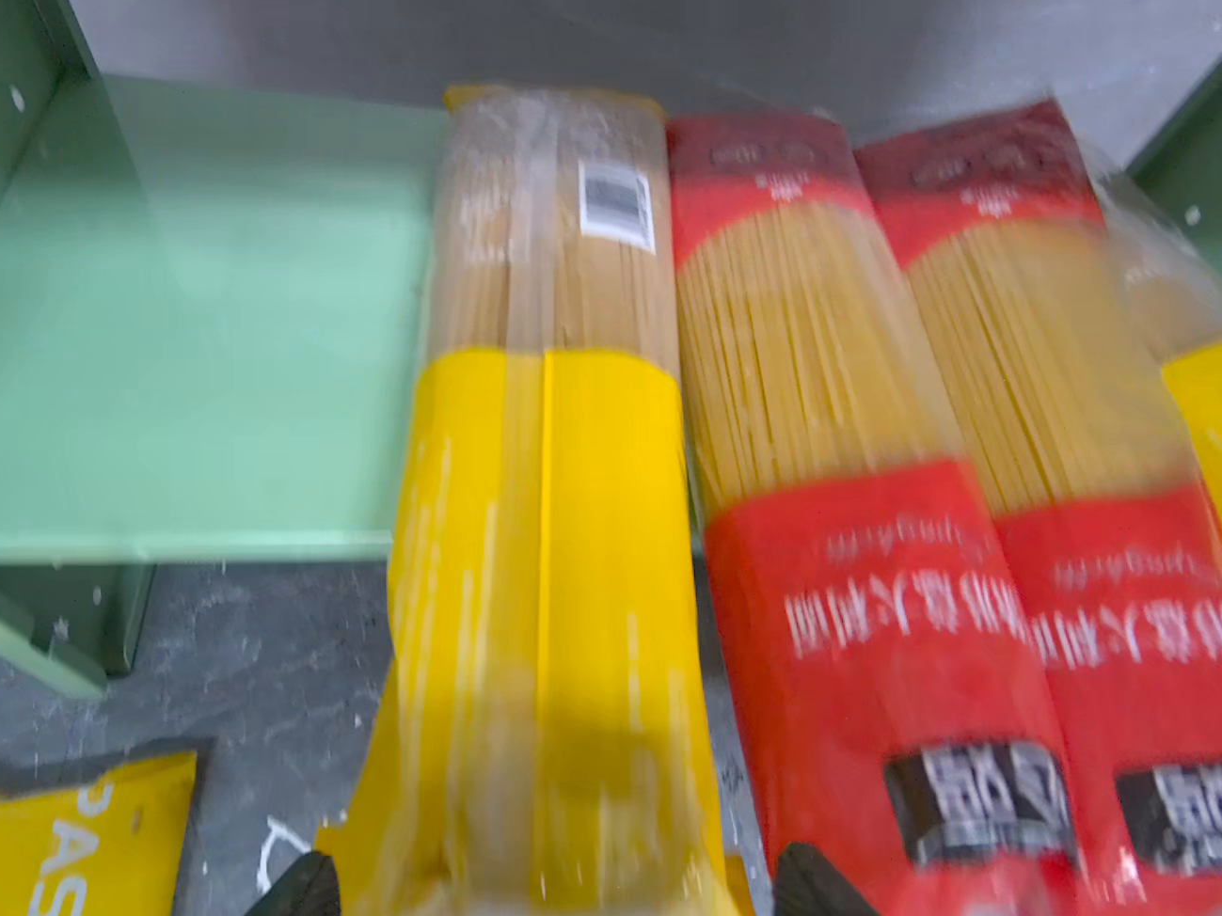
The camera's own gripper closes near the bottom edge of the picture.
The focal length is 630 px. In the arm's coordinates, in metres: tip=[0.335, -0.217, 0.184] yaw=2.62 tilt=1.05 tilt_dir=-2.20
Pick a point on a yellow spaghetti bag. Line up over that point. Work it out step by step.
Yellow spaghetti bag: at (531, 814)
Going straight down, the gripper lands at: (543, 905)
Offset right in the image ≈ -0.003 m
Offset up in the image ≈ 0.012 m
Image right, in the arm's axes = (cos(yaw), sin(yaw)) = (cos(2.62), sin(2.62)) = (-0.867, 0.498)
Image up, in the arm's axes = (-sin(yaw), cos(yaw)) = (-0.498, -0.867)
Move = offset right × image right + offset up × image up = -0.003 × (-0.867, 0.498) + 0.012 × (-0.498, -0.867) = (-0.003, -0.012) m
Goal = tip + move = (0.335, -0.217) + (-0.003, -0.012) = (0.332, -0.229) m
Length of the move = √((-0.003)² + (-0.012)²) = 0.012 m
Lined up before moving (within 0.02 m)? 0.012 < 0.02, so yes
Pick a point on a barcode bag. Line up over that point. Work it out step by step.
Barcode bag: at (1214, 811)
Going straight down, the gripper lands at: (543, 905)
Offset right in the image ≈ 0.141 m
Offset up in the image ≈ 0.017 m
Image right, in the arm's axes = (cos(yaw), sin(yaw)) = (cos(2.62), sin(2.62)) = (-0.867, 0.498)
Image up, in the arm's axes = (-sin(yaw), cos(yaw)) = (-0.498, -0.867)
Move = offset right × image right + offset up × image up = 0.141 × (-0.867, 0.498) + 0.017 × (-0.498, -0.867) = (-0.131, 0.055) m
Goal = tip + move = (0.335, -0.217) + (-0.131, 0.055) = (0.204, -0.162) m
Length of the move = √((-0.131)² + 0.055²) = 0.142 m
Lined up before moving (within 0.02 m)? 0.142 ≥ 0.02, so no
